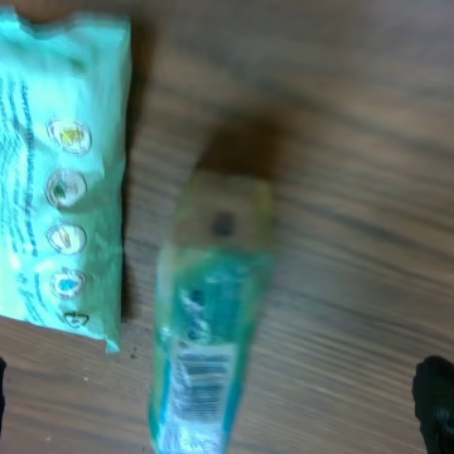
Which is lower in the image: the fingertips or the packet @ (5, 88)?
the fingertips
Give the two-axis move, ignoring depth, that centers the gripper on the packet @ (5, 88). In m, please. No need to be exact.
left: 0.06 meters / up: 0.06 meters
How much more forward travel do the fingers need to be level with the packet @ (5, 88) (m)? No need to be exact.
0.04 meters
